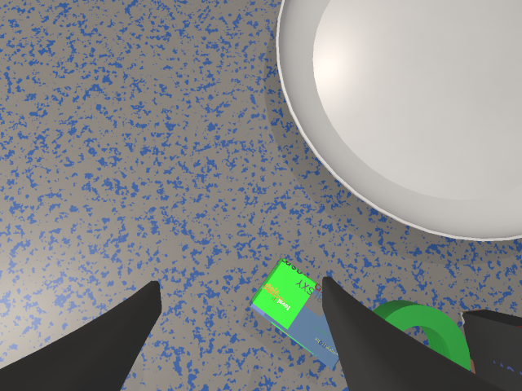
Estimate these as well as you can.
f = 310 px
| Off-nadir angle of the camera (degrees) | 11 |
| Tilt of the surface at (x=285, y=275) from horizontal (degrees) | 0 |
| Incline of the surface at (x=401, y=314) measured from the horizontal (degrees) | 1 |
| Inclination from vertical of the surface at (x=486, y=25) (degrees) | 90 |
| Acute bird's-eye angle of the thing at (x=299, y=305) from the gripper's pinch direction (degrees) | 38 |
